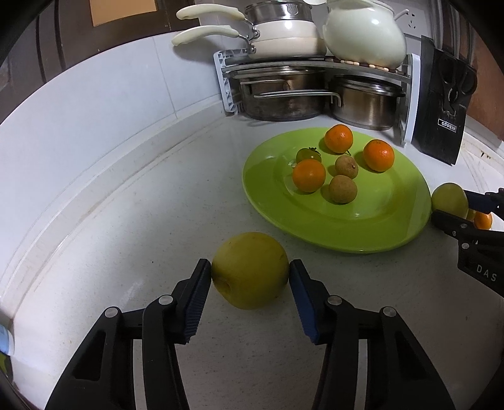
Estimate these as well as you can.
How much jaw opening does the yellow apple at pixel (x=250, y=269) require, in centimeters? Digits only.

4.7

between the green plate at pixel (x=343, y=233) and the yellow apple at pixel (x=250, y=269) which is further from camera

green plate

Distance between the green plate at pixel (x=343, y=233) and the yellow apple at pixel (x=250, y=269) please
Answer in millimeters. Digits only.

84

